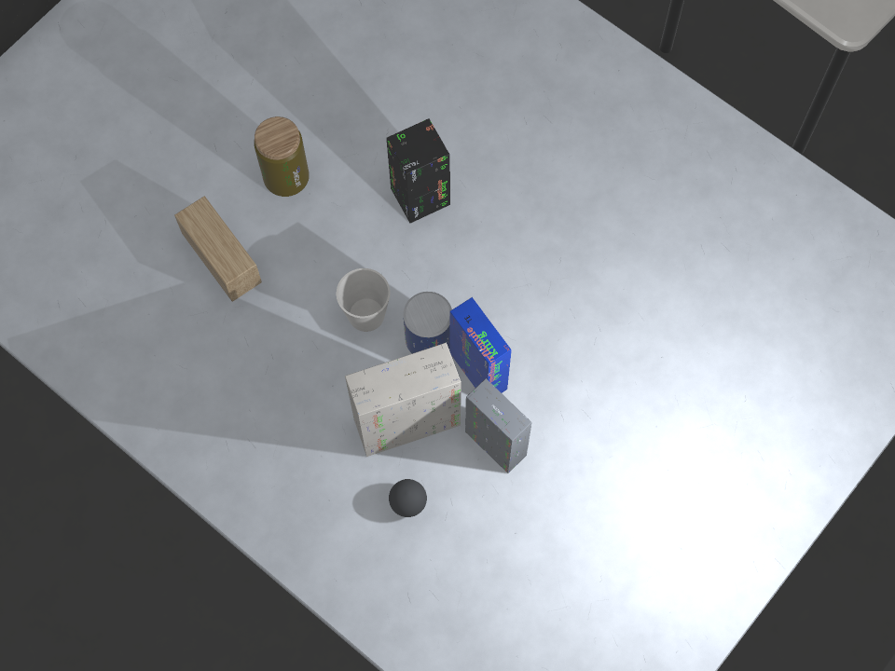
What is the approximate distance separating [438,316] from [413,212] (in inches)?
8.81

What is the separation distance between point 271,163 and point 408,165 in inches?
8.79

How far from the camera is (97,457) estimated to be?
3.03m

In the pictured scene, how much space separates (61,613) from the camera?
2.92 metres

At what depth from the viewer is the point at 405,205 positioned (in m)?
2.36

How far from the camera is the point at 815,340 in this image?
7.598 ft

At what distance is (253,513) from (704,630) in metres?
0.69

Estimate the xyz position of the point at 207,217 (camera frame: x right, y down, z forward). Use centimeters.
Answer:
(-37.4, -18.4, 231.6)

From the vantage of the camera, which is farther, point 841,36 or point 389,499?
point 841,36

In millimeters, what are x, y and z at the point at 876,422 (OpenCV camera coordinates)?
(656, 133, 2268)

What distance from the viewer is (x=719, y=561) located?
7.198 ft

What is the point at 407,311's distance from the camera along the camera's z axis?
221.8 cm

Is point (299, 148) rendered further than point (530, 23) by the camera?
No

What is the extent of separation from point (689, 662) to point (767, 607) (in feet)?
2.71

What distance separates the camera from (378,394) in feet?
6.79

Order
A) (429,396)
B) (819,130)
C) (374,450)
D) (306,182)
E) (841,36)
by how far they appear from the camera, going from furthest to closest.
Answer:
(819,130)
(841,36)
(306,182)
(374,450)
(429,396)

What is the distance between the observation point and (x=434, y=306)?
87.42 inches
